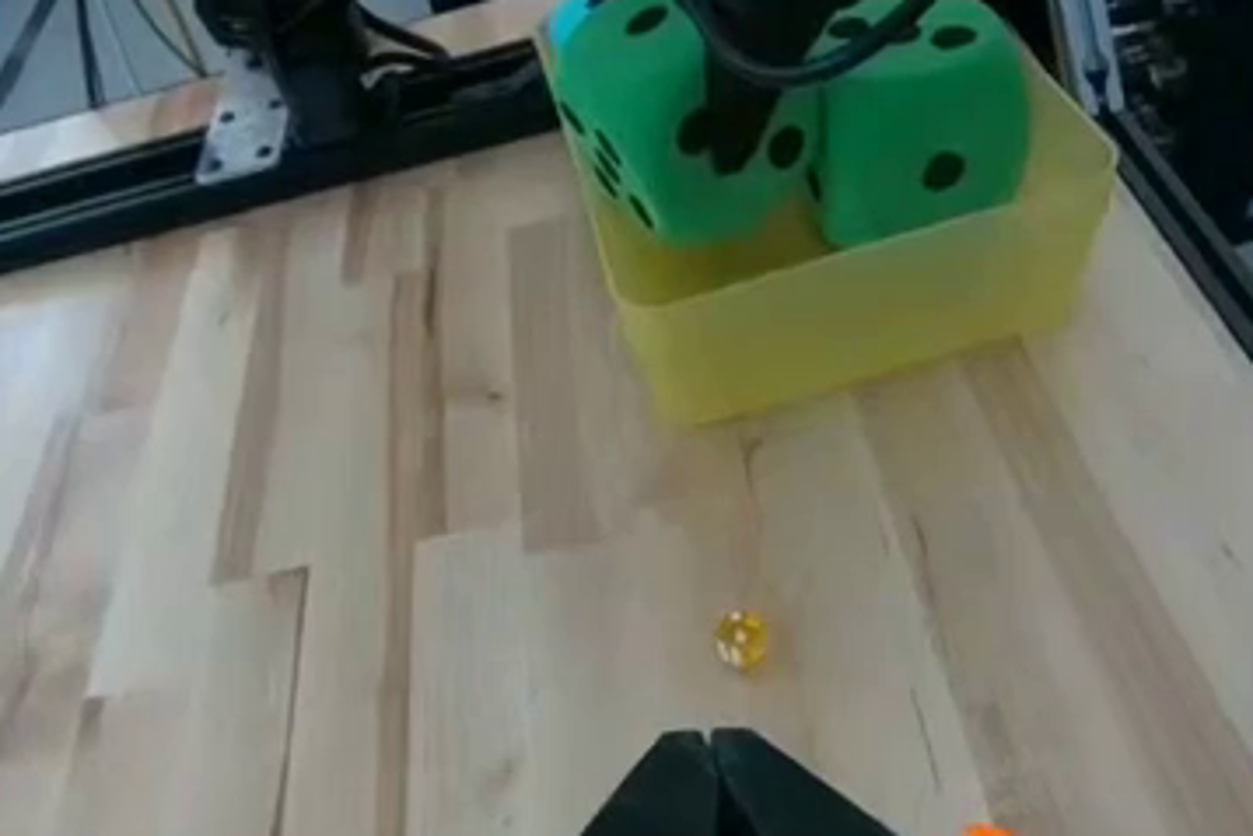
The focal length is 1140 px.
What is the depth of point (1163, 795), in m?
0.319
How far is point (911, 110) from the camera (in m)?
0.399
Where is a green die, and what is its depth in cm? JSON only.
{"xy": [922, 162], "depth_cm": 41.4}
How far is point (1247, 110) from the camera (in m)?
0.637
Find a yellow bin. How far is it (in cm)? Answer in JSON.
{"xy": [764, 320], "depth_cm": 40.1}
